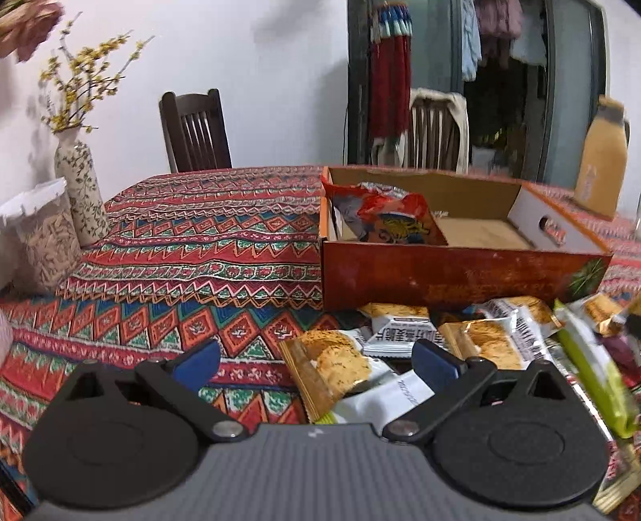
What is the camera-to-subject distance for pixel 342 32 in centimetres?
152.0

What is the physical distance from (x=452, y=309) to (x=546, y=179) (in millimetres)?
2676

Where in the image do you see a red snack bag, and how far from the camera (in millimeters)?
(397,219), 243 millimeters

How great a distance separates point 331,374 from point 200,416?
0.125m

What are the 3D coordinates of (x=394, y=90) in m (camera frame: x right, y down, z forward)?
(0.378, -0.873, 1.338)

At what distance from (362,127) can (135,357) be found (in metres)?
1.815

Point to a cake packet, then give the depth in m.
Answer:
(336, 361), 0.184 m

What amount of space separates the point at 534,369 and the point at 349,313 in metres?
0.191

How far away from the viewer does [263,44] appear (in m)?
1.516

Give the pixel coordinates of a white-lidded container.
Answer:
(42, 240)

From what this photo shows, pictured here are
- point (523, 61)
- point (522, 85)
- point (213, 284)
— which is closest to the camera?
point (213, 284)

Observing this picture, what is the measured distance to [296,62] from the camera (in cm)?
160.3

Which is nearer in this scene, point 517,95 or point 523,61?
point 523,61

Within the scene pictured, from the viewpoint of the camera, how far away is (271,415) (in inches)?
6.91

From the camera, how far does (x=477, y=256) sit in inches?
8.94

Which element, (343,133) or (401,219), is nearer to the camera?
(401,219)

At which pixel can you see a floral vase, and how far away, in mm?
(79, 192), 342 mm

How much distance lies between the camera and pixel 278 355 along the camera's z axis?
22.0 cm

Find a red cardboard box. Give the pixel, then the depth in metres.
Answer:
[462, 276], 0.240 metres

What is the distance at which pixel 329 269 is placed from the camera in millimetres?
246

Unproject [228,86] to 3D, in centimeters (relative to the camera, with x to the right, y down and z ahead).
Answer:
(-43.7, -84.0, 123.1)

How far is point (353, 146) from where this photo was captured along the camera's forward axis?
1858 millimetres
